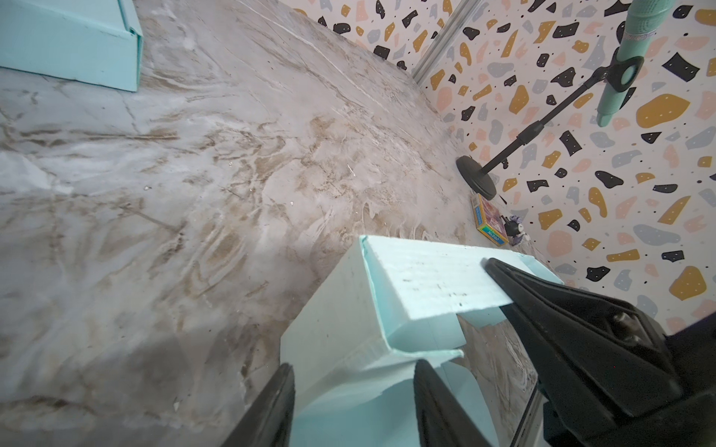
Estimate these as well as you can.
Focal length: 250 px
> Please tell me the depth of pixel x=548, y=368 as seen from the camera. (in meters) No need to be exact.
0.12
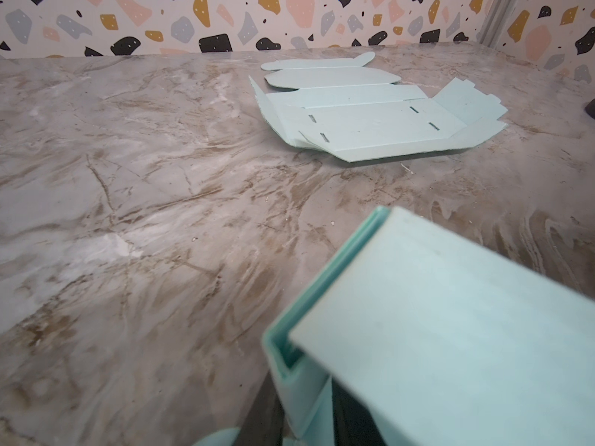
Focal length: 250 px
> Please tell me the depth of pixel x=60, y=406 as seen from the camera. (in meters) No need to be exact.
0.12
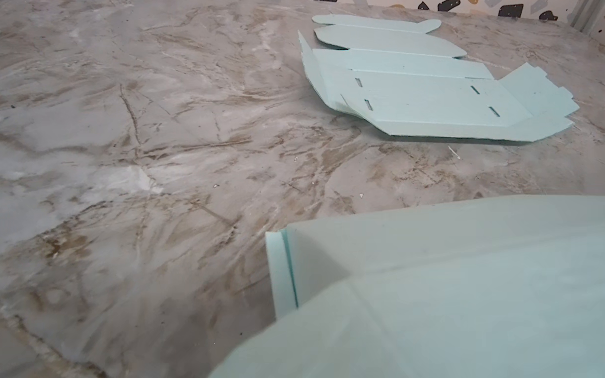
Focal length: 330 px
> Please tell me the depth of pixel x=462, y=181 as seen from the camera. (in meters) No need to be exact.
0.26
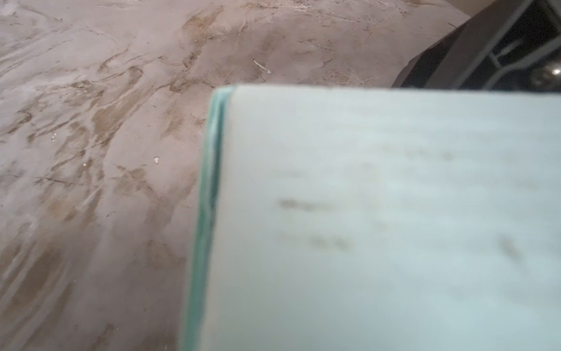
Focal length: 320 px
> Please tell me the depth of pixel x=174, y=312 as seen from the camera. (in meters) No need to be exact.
0.12
